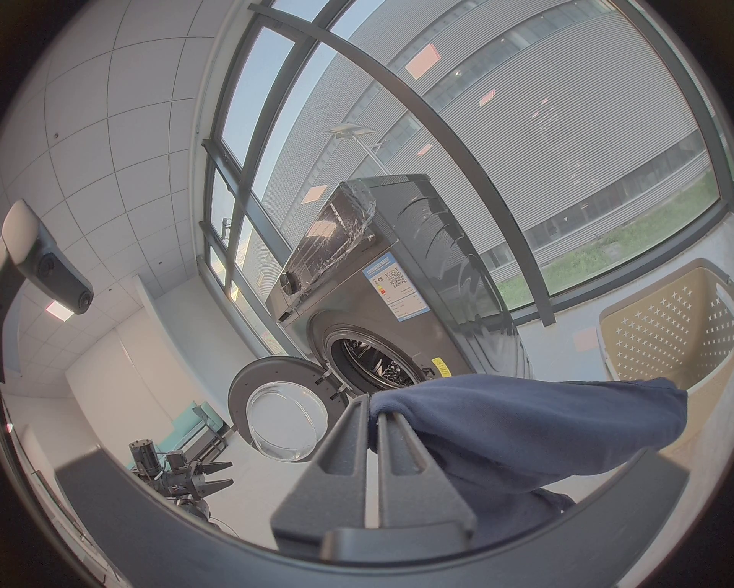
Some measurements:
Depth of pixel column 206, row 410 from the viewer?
7.6 ft from the camera.
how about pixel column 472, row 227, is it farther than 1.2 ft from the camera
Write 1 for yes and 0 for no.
1
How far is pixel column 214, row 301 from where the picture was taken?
Roughly 11.8 ft.
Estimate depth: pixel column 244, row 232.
I'd say 6.7 ft.
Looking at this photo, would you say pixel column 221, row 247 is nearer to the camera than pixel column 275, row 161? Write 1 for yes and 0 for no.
0
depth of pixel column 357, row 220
0.9 ft.
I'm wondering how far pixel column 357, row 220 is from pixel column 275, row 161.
The distance is about 5.0 ft.
